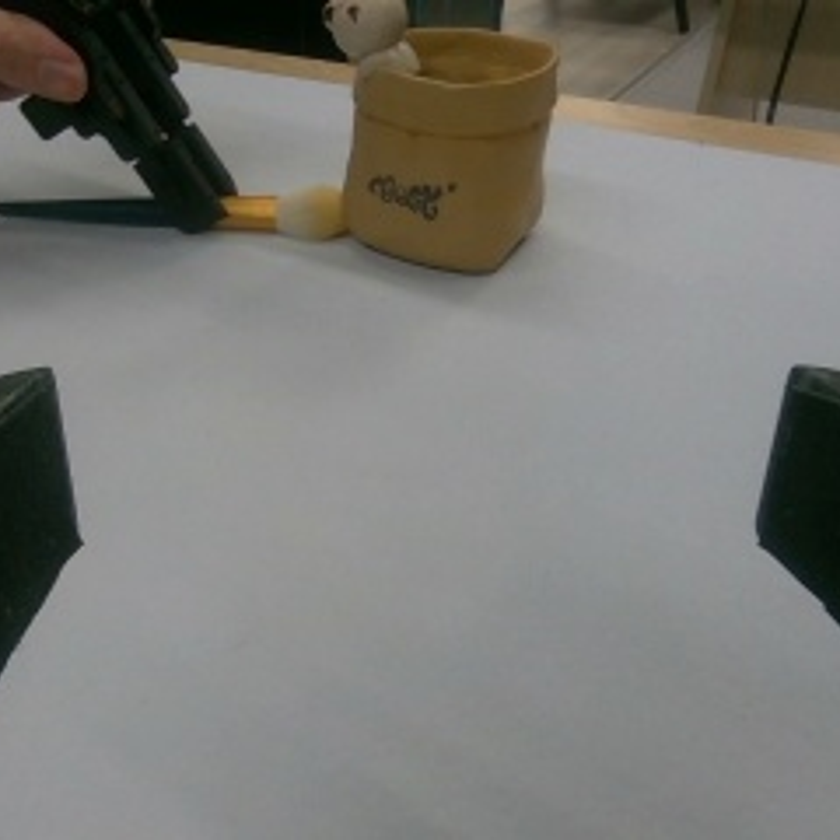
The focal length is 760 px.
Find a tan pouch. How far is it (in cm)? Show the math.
Pixel: (449, 152)
Edges: (356, 139), (544, 158)
Size in the image = √((544 − 356)² + (158 − 139)²) = 189 px
Physical size ≈ 7.4 cm
Depth = focal length × physical size ÷ size in the image = 760 × 7.4 ÷ 189 = 29.8 cm
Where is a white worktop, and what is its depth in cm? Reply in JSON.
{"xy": [463, 491], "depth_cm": 22.3}
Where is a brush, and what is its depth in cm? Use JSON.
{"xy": [148, 211], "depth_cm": 36.0}
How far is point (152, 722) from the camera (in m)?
0.174
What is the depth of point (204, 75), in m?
0.543
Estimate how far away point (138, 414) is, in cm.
25.8
